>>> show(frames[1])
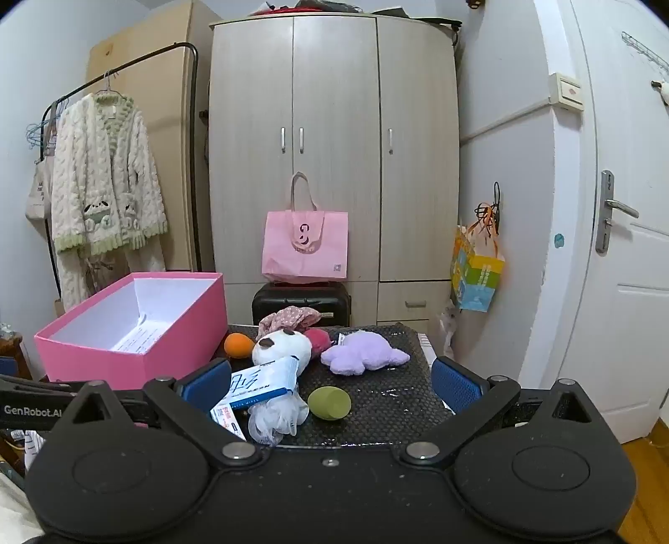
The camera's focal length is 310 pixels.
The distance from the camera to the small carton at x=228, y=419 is 28.8 centimeters.
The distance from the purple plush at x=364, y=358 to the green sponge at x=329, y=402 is 11.2 centimeters.
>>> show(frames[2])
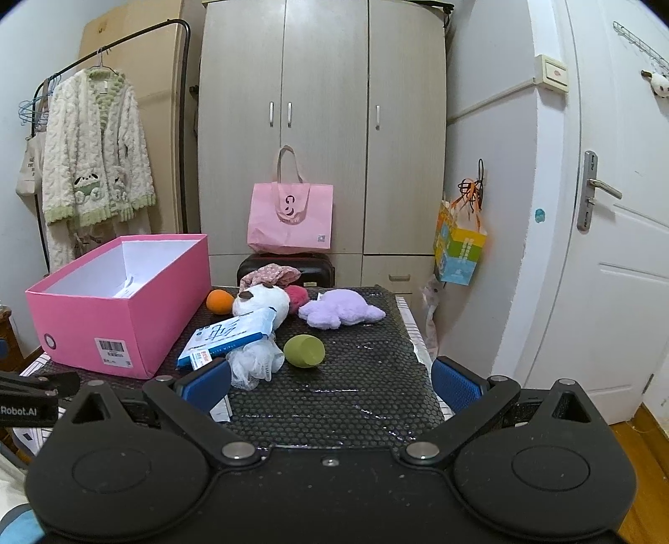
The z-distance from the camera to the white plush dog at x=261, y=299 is 41.7 centimeters.
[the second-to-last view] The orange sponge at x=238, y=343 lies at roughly 46.0 centimeters from the camera.
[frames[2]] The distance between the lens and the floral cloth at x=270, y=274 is 47.5 centimeters.
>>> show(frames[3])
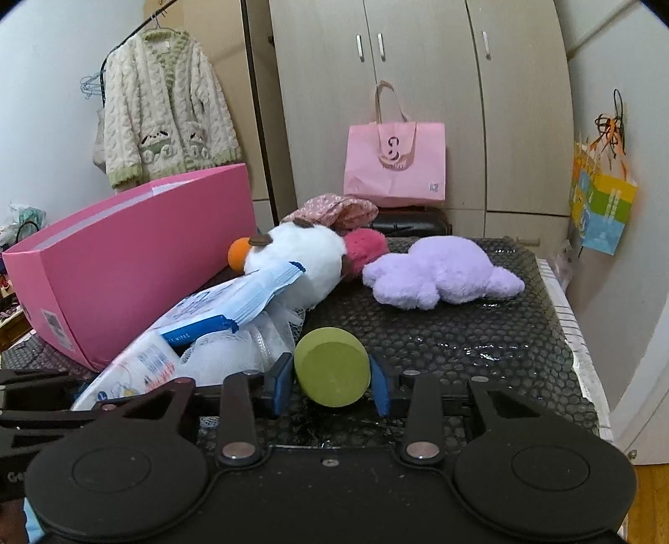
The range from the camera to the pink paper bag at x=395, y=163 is 87.5 centimeters.
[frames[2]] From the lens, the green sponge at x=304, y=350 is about 35.5 centimeters away.
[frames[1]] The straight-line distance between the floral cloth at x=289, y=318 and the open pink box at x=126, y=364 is 24.8 centimeters.
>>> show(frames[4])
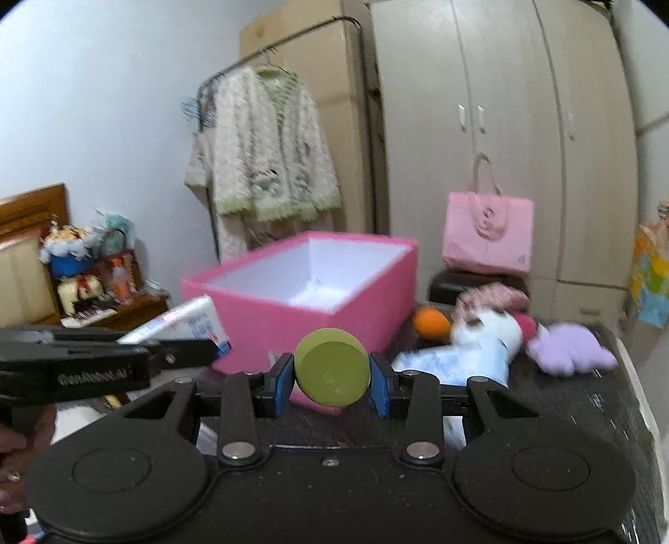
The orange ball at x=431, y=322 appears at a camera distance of 38.6 centimeters.
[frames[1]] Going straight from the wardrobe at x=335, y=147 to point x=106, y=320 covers 101.6 centimeters.
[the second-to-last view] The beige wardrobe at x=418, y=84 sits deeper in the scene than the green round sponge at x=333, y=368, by 69.1 centimeters.
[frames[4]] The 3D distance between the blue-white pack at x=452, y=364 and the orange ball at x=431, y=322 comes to 11.7 centimeters.
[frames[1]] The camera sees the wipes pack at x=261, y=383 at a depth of 33.9 centimeters.
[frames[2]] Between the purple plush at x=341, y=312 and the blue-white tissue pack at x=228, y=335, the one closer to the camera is the blue-white tissue pack.
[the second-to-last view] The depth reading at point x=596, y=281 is 67.3 centimeters.
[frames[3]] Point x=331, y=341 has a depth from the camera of 13.5 centimeters.
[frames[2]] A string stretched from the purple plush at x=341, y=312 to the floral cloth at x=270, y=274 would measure 12.4 centimeters.
